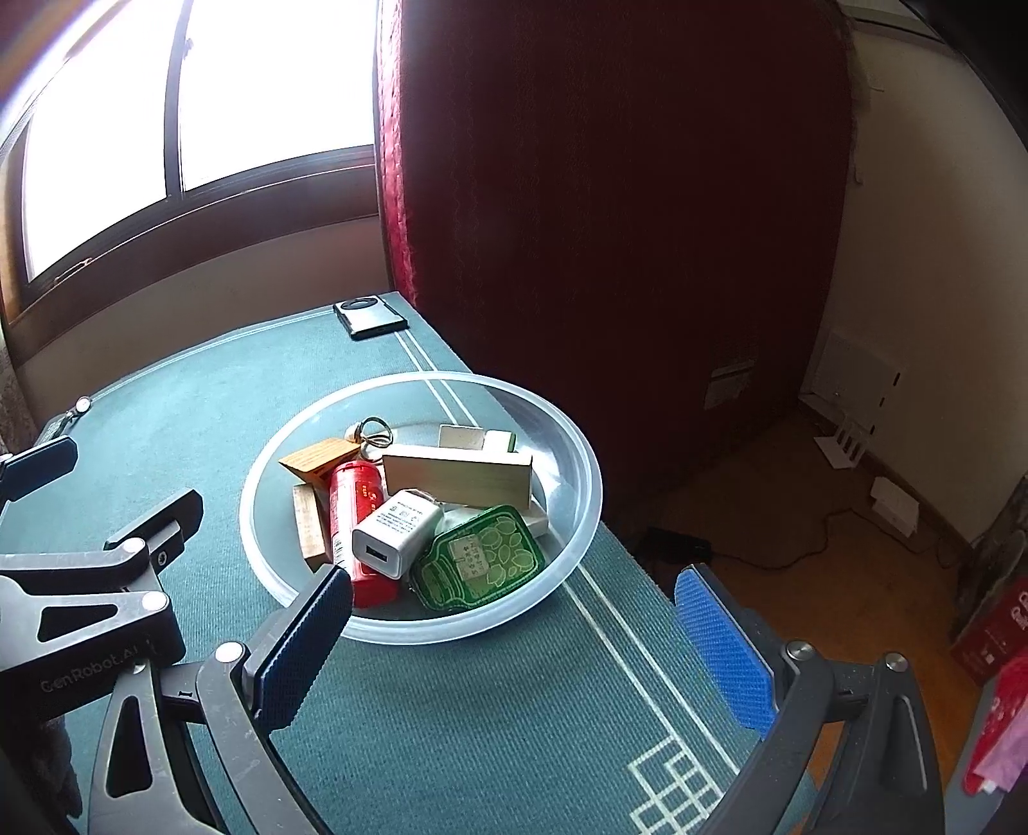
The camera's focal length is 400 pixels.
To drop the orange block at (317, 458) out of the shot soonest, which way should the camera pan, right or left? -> right
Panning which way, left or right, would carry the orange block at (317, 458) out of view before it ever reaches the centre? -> right
